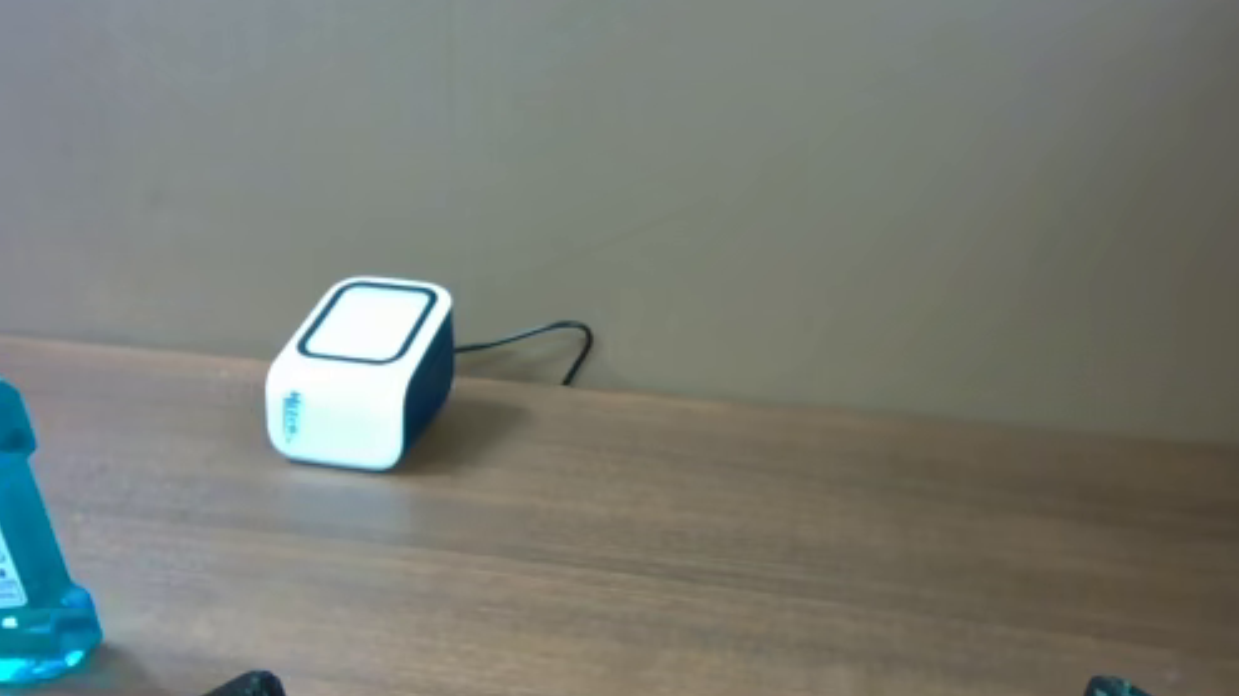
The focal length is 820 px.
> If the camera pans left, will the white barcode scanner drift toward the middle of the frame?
yes
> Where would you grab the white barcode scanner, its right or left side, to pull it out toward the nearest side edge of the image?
left
